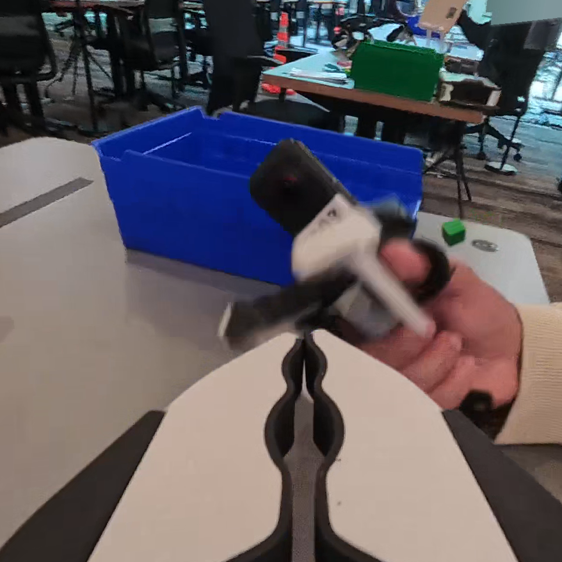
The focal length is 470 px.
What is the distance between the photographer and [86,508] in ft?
0.232

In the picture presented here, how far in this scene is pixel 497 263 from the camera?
0.567m

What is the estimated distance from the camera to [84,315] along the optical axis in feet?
1.321

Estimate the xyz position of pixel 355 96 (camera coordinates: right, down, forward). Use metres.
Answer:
(0.253, -0.578, 1.688)

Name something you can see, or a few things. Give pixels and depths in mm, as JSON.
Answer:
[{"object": "smooth grey counter", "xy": [23, 356], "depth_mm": 349}]

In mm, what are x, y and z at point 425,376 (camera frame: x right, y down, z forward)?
(78, 53, 242)

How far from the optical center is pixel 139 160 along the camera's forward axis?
1.464ft

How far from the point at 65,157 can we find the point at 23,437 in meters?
0.559

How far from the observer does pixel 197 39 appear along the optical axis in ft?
14.882

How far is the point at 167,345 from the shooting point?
14.69 inches

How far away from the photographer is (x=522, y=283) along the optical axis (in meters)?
0.521

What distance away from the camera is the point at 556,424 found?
0.922 ft
